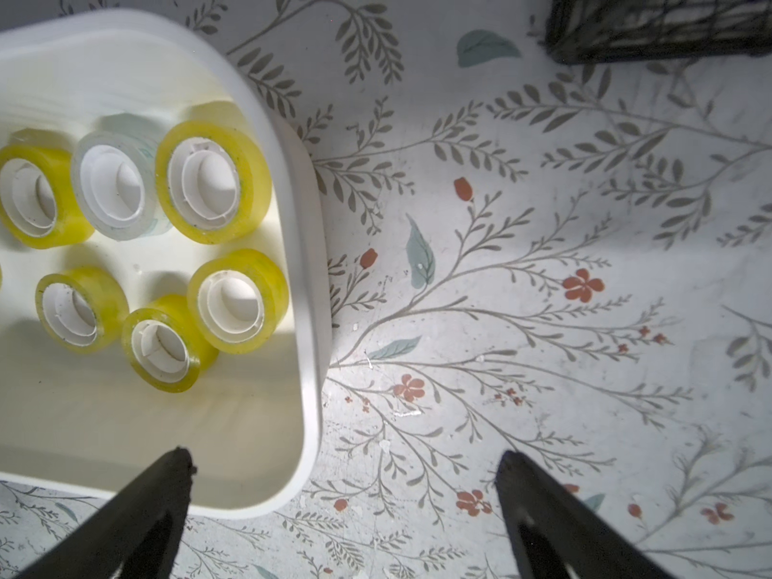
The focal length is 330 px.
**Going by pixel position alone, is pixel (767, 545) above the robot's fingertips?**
no

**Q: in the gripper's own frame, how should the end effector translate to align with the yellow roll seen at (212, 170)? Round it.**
0.07 m left / 0.06 m up

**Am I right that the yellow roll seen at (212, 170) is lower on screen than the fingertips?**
no

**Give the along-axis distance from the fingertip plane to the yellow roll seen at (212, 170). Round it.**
0.09 m

